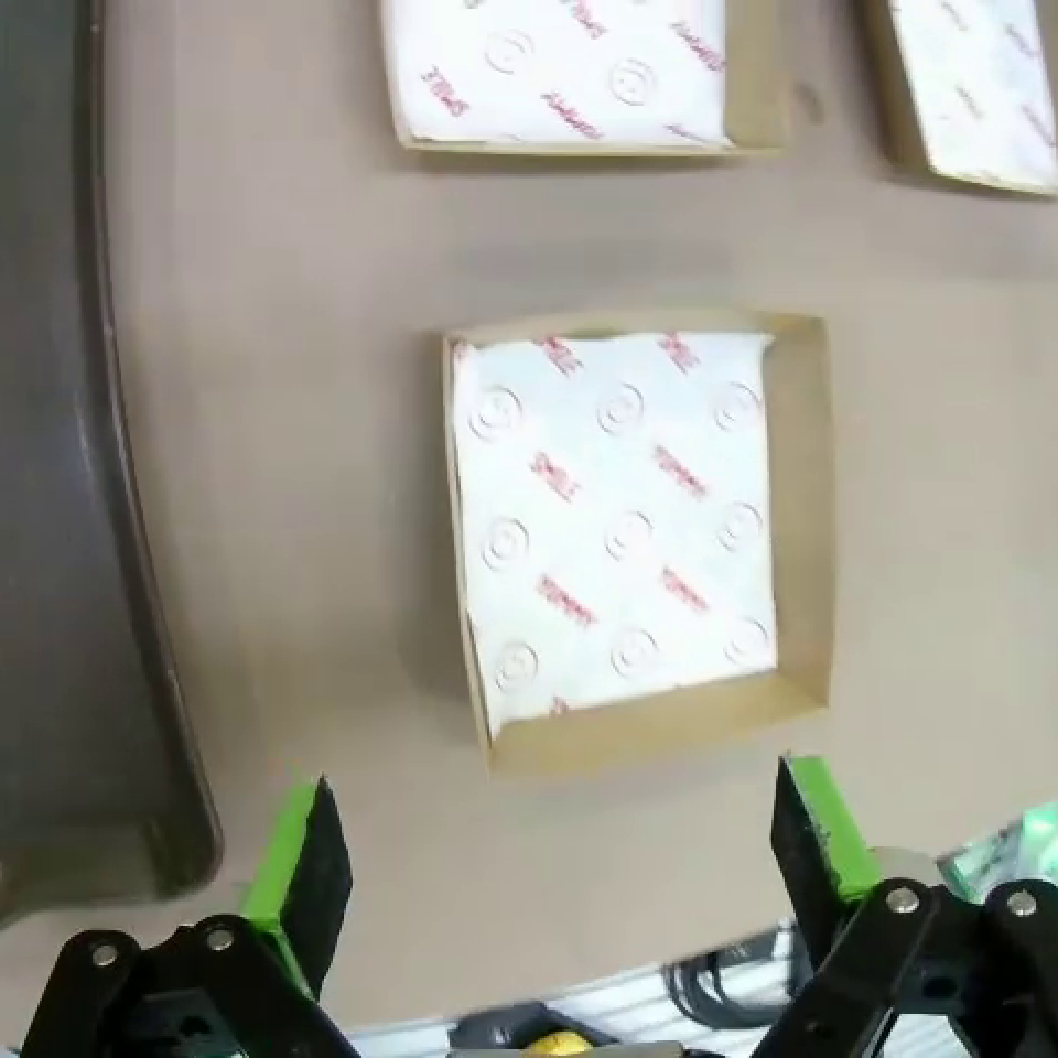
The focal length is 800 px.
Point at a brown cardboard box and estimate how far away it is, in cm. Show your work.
Position in the image: (653, 726)
Endpoints: (631, 311), (658, 755)
Apparent span = √((658 - 631)² + (755 - 311)²) = 445 px
Actual span ≈ 15.5 cm
Distance = focal length · actual span / apparent span = 800 · 15.5 / 445 = 27.9 cm
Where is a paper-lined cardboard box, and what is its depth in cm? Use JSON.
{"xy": [492, 67], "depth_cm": 23.6}
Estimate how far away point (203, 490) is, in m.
0.242
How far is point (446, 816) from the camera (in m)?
0.285
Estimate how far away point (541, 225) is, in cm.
25.4
